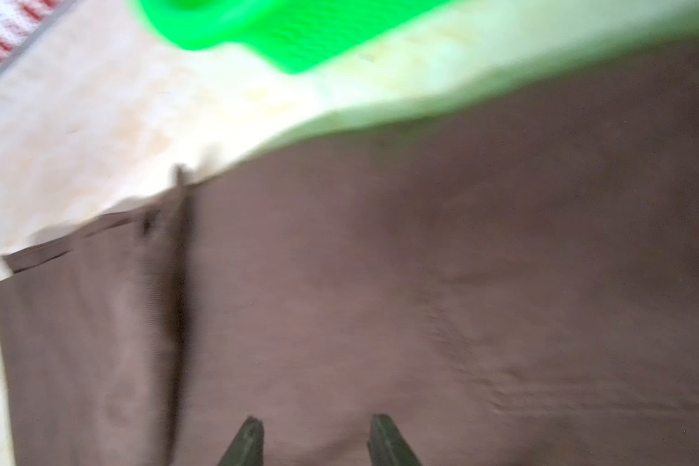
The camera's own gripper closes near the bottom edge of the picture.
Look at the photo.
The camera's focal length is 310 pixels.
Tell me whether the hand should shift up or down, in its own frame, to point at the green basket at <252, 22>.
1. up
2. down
1.
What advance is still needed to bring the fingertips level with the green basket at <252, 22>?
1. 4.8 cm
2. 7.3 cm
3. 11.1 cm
3.
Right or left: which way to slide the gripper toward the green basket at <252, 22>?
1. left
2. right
1.
